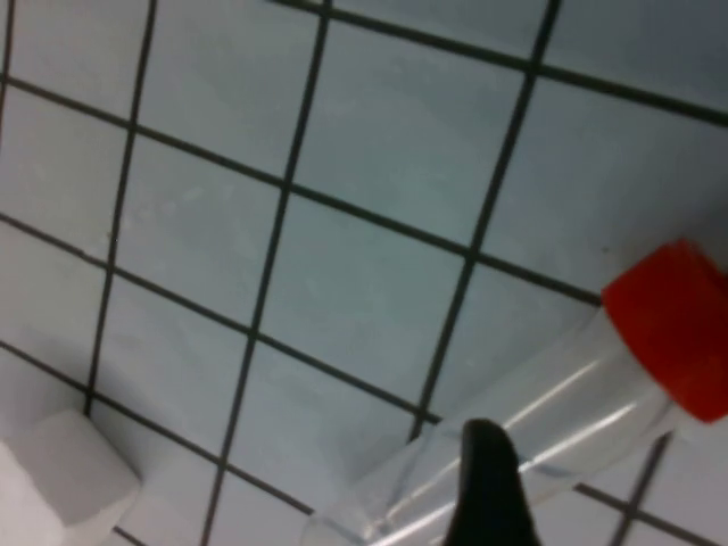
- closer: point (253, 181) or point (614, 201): Point (614, 201)
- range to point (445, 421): 0.19 m
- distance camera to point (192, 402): 0.22 m
